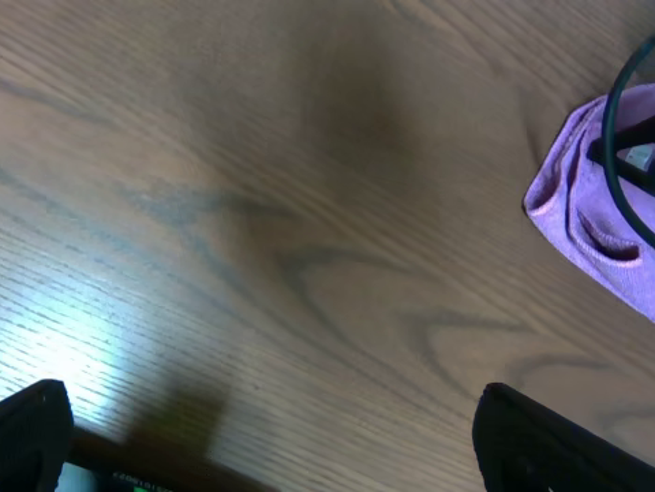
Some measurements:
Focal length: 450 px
How far sideways must you move the gripper to be aligned with the cloth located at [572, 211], in centimetres? Digits only. Count left as positive. -25.1
The cloth: still ahead of the fingertips after they advance 50 cm in the direction they face? Nope
